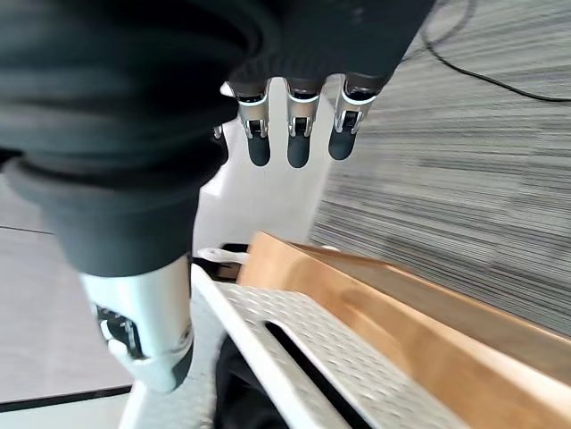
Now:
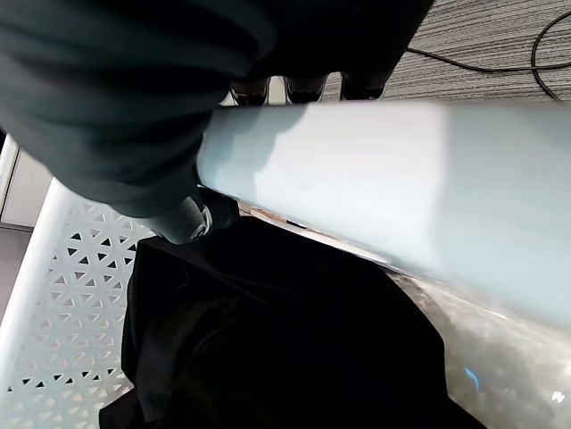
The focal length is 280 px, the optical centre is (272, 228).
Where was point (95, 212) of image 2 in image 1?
[205, 306]
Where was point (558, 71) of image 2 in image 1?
out of view
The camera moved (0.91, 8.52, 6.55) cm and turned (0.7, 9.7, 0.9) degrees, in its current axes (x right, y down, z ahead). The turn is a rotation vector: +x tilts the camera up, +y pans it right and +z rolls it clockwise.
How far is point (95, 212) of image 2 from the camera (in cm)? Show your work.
In image 1: (205, 306)
Lens distortion: small
With the camera's turn undone = (205, 306) rotated by (-0.7, -9.7, -0.9) degrees = (153, 316)
Parallax in y = 316 − 212 = 104 px
Pixels from centre = 316 − 228 = 88 px
Depth = (focal length × move down − pixels from centre × move ahead) / parallax = (280 × 8.52 − 88 × 6.55) / 104 = (2385.6 − 576.4) / 104 = 1809.2 / 104 = 17.4 cm
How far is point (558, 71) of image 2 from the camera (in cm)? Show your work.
In image 1: out of view, so can't triangulate
Depth ≈ 42.6 cm
